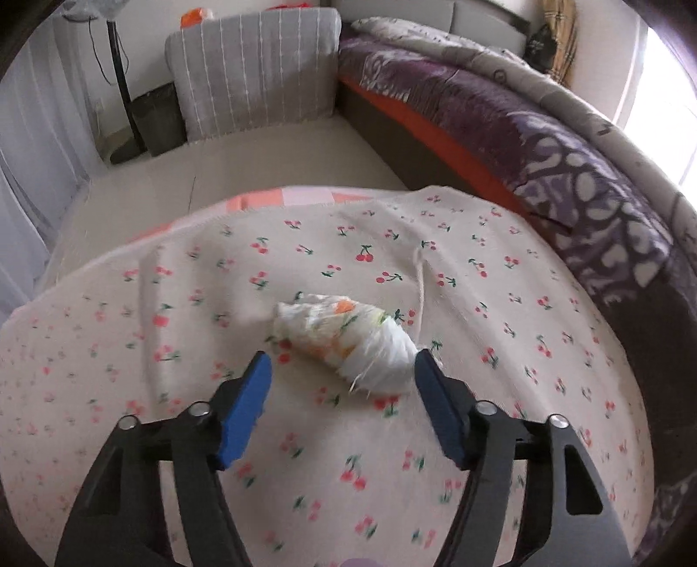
Question: I want to know how far the surface at (174, 329) is from the camera. (Unit: inches)
Answer: 5.8 in.

Question: I need to know: is the surface at (245, 490) over 10 in from the camera? (Y/N)
Answer: N.

Question: From the camera, how far is the surface at (156, 346)? (Unit: inches)
Answer: 5.5 in.

Question: If I'm looking through this camera, how far away is the surface at (554, 213)? (Unit: inches)
Answer: 9.8 in.

Question: Depth of the surface at (342, 257) from the viewer? (Unit: inches)
Answer: 7.5 in.

Question: Tell me the distance between the surface at (554, 213) and the surface at (245, 490). (Unit: inches)
Answer: 15.7 in.

Question: Need depth of the surface at (362, 155) from the camera. (Unit: inches)
Answer: 31.1 in.

